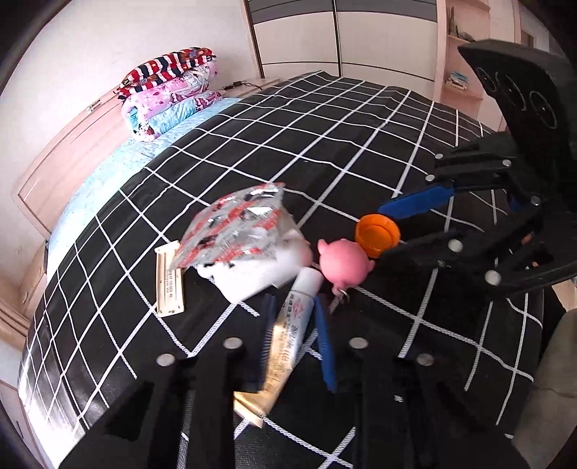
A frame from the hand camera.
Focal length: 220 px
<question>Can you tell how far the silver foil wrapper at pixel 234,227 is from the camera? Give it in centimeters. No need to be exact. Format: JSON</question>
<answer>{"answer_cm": 13}</answer>
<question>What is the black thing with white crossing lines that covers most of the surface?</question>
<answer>A checked bed cover</answer>
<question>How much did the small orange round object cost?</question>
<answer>I can't tell from the photo</answer>
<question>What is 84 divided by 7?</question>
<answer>12</answer>
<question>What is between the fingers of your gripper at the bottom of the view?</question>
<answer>A white and gold tube</answer>
